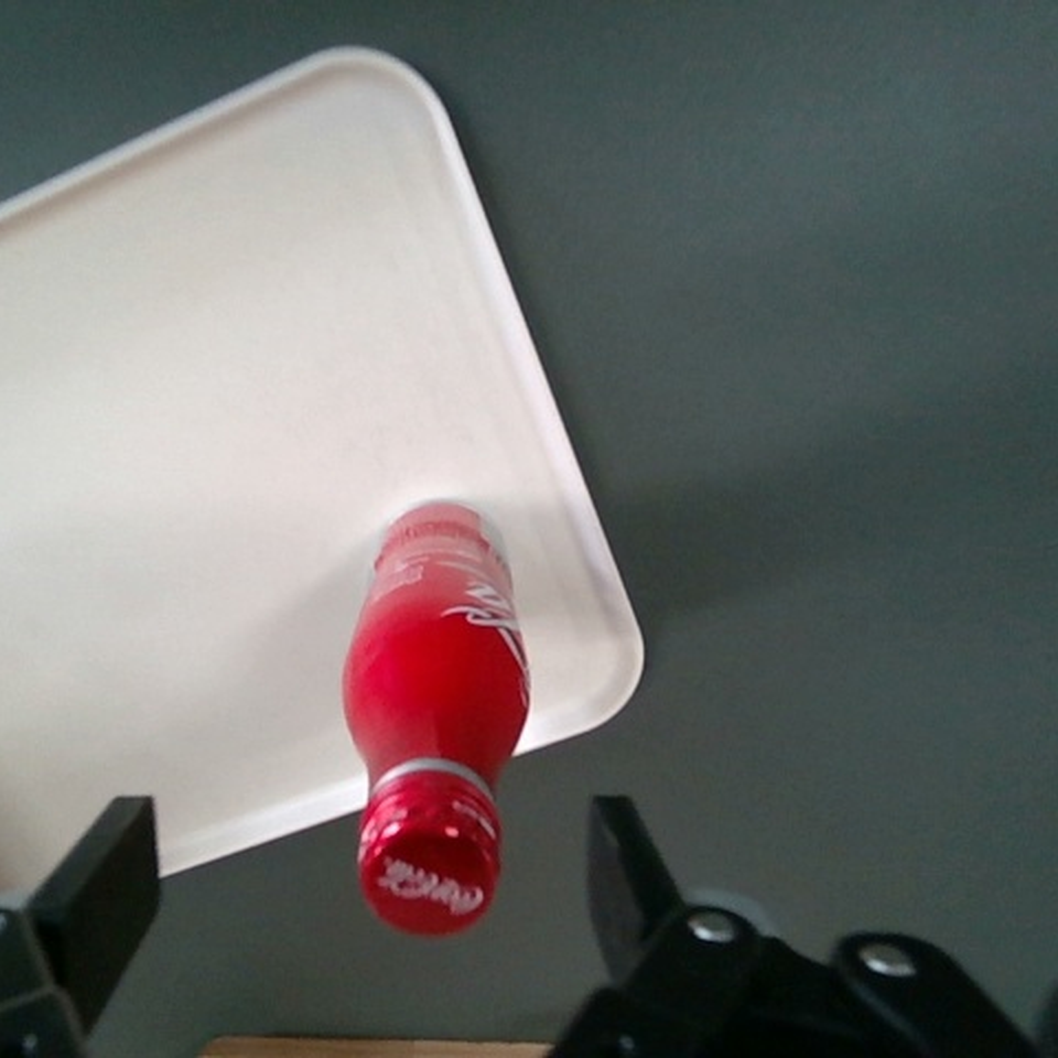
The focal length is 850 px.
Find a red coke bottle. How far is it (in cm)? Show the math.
Location: (433, 686)
Edge pixels: (349, 725), (527, 713)
Apparent size = sqrt((527 - 349)^2 + (725 - 713)^2) = 178 px
Physical size ≈ 4.4 cm
Depth = focal length * physical size / apparent size = 850 * 4.4 / 178 = 21.0 cm
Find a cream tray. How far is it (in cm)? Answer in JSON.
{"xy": [100, 463], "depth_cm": 32.7}
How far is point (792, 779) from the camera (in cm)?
36.2
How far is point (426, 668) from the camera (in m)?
0.204
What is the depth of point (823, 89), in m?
0.290
